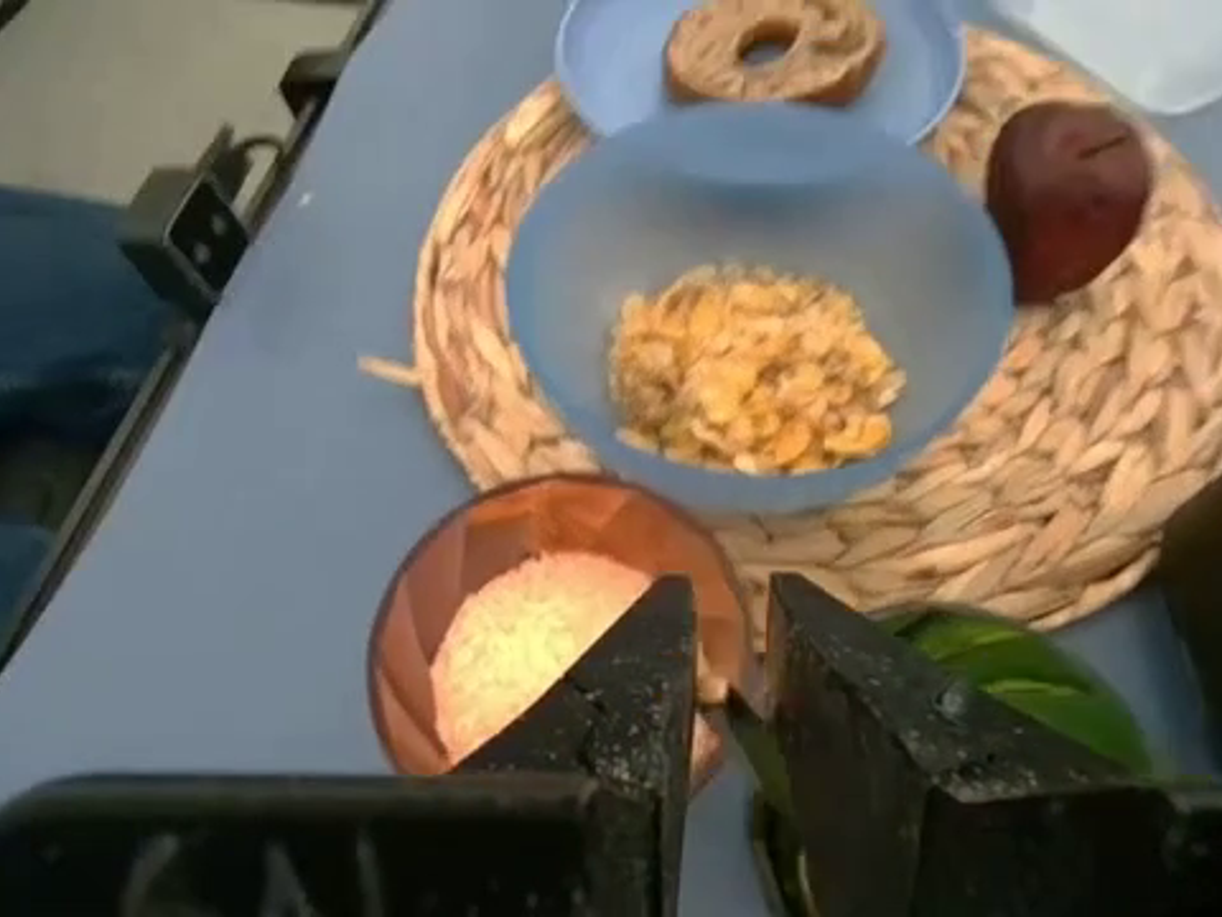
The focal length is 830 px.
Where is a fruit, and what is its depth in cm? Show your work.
Position in the image: (1067, 164)
Edge pixels: (1042, 102), (1097, 274)
Span in pixels = sqrt((1097 - 1042)^2 + (274 - 102)^2) = 181 px
Real span ≈ 6.9 cm
Depth = focal length * real span / span in pixels = 830 * 6.9 / 181 = 31.6 cm
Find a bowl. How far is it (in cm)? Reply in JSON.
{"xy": [775, 187], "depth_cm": 34.5}
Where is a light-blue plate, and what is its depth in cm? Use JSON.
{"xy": [927, 39], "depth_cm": 40.6}
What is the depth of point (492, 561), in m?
0.223
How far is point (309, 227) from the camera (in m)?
0.402
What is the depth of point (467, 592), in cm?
22.4
